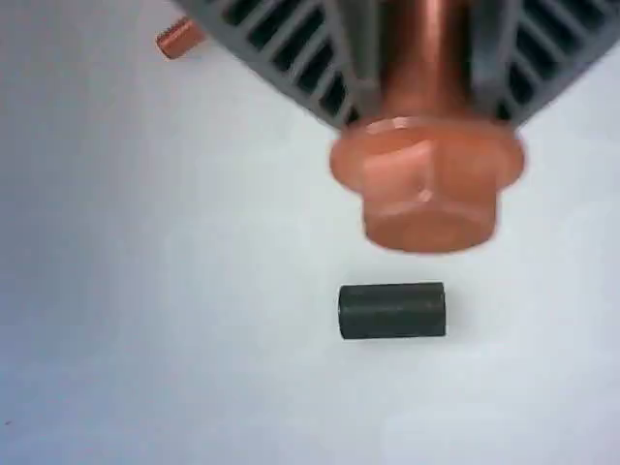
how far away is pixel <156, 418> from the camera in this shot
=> Approx. 29.4 centimeters.
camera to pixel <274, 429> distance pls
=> Approx. 29.4 centimeters.
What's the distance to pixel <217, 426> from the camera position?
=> Approx. 29.4 centimeters.
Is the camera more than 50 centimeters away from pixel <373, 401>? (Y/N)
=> N.
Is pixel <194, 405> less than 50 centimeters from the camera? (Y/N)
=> Y.
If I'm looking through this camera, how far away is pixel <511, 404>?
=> Approx. 30.1 centimeters.
